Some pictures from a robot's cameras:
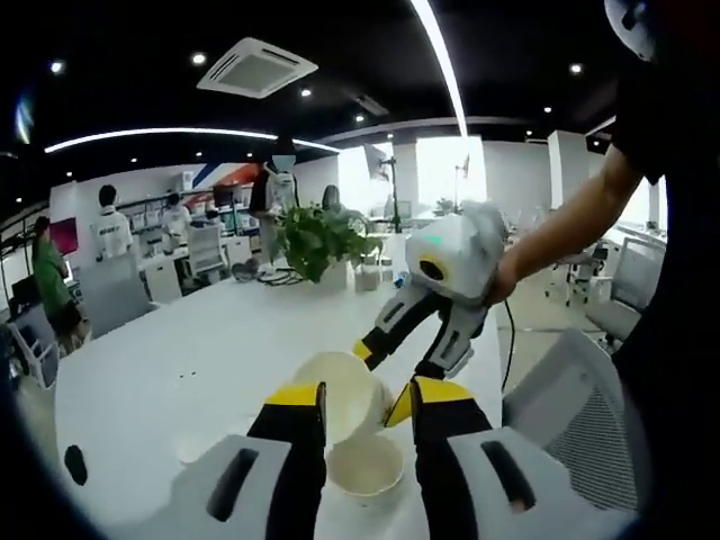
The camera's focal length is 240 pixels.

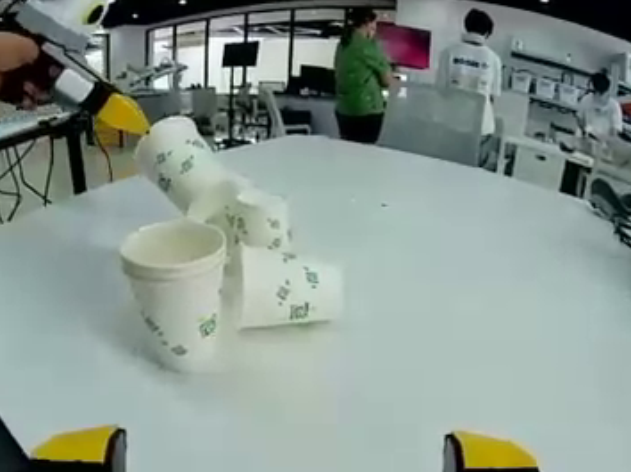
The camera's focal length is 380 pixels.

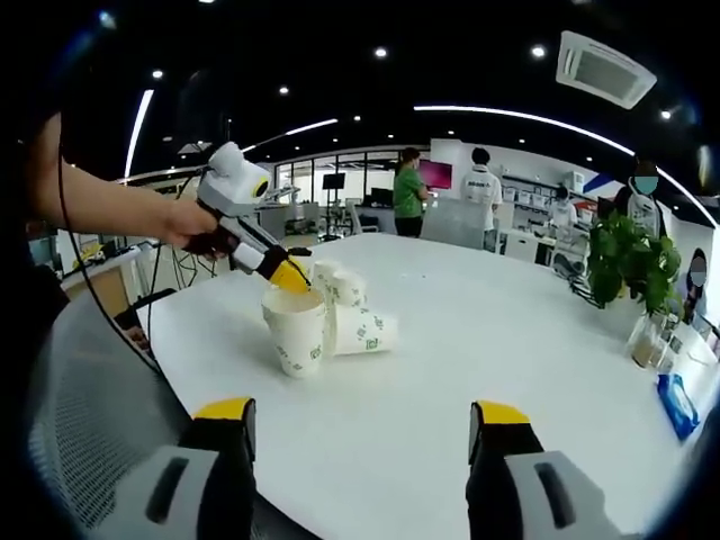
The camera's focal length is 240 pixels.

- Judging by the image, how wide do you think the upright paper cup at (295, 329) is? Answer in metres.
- 0.058 metres
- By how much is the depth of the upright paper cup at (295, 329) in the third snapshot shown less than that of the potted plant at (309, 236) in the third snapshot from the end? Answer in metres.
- 0.504 metres
